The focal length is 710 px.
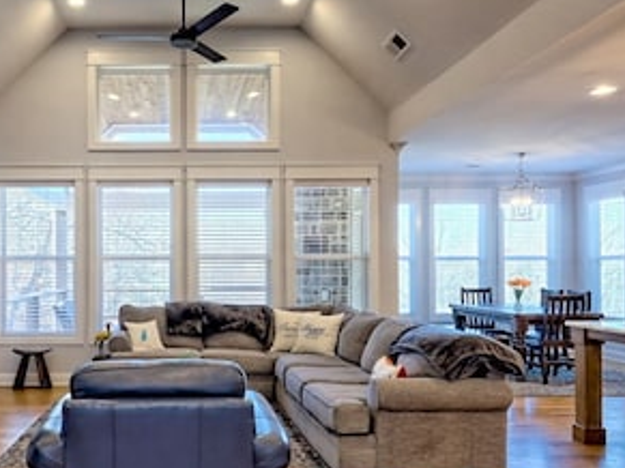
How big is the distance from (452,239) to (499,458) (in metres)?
7.02

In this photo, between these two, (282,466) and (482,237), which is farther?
(482,237)

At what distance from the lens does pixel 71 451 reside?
248 cm

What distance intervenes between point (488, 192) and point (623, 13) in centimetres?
712

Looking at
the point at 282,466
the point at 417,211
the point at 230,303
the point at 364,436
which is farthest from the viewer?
the point at 417,211

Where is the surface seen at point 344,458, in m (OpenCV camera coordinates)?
(0.18, 1.34, 4.24)

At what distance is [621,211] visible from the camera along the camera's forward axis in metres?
10.5

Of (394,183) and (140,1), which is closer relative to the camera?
(140,1)

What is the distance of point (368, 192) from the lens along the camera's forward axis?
26.5 feet

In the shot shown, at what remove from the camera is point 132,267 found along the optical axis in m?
7.63

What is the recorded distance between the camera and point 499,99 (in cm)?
619

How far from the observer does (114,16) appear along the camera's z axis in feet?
23.6

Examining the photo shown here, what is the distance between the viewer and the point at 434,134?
7.73m

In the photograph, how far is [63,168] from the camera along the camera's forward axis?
24.4ft

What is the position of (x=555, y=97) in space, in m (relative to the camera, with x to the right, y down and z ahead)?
(1.90, -1.09, 6.21)

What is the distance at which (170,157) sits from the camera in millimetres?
7703

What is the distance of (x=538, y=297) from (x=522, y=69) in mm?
6741

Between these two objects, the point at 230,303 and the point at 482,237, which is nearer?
the point at 230,303

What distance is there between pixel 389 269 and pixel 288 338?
179cm

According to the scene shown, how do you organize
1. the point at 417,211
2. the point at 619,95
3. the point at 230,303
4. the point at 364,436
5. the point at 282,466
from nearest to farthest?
the point at 282,466, the point at 364,436, the point at 619,95, the point at 230,303, the point at 417,211

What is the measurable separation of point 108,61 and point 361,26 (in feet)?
9.02

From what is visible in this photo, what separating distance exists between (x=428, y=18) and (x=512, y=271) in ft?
20.5

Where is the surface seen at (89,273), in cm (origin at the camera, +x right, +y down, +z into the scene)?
(-246, 44, 747)
